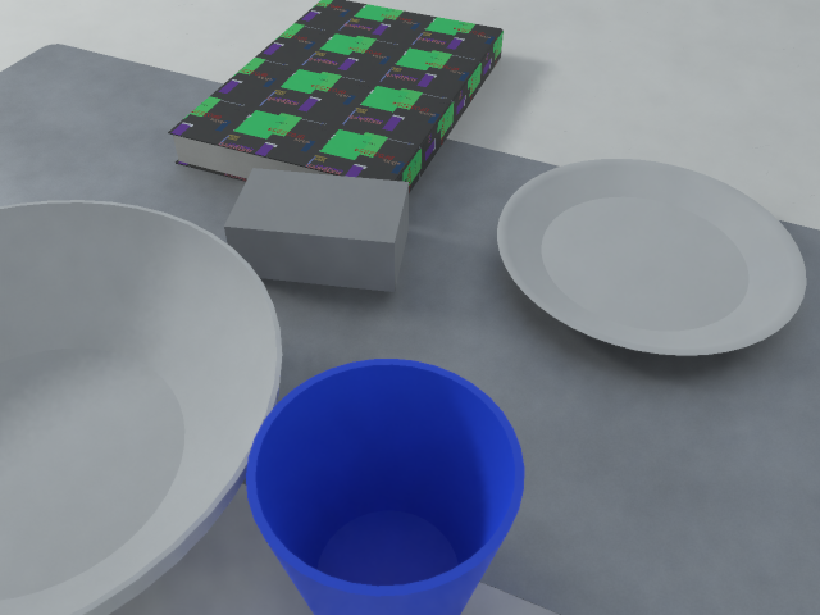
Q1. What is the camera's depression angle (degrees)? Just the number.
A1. 45

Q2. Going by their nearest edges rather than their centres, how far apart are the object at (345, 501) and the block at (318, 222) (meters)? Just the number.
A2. 0.13

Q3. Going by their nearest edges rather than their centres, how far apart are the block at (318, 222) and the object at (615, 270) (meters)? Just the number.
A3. 0.05

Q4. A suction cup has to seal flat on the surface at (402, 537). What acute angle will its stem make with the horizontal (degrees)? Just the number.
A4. 90

